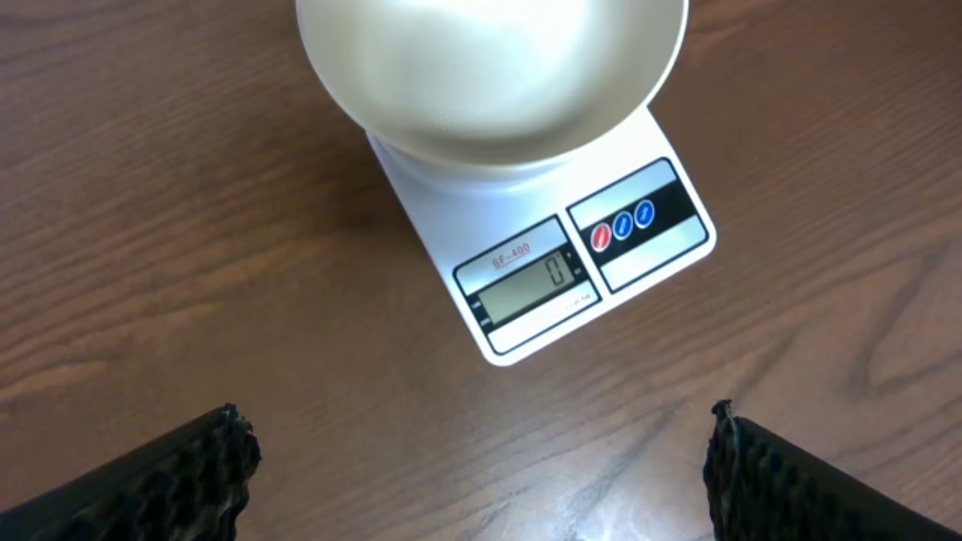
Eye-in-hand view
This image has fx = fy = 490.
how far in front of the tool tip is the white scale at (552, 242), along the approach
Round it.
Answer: 18 cm
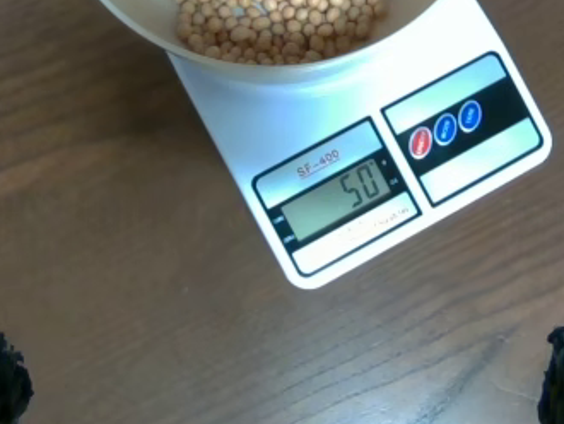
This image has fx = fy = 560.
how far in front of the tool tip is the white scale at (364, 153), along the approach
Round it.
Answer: 18 cm
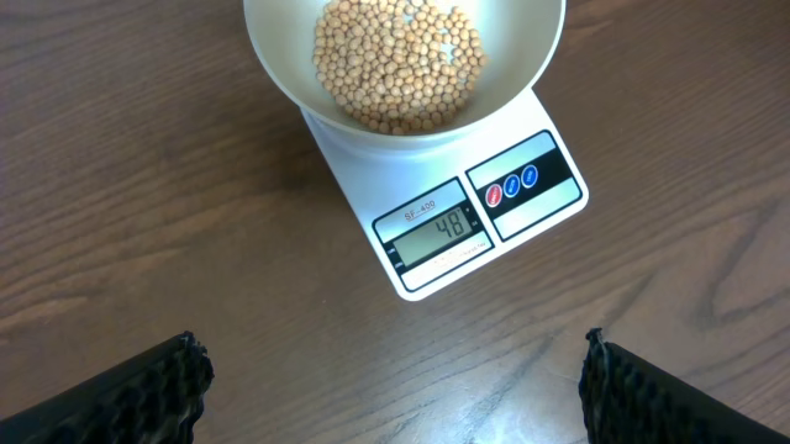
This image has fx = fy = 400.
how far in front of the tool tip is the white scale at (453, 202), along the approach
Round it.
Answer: 18 cm
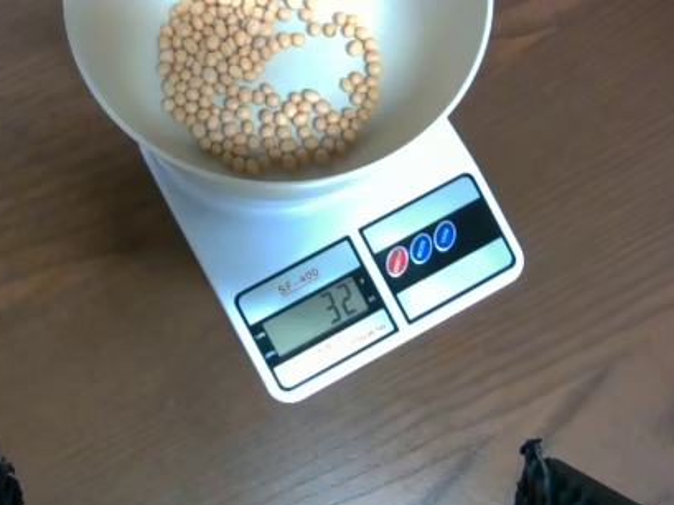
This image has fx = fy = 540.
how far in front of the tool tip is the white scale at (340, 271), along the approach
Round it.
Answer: 18 cm
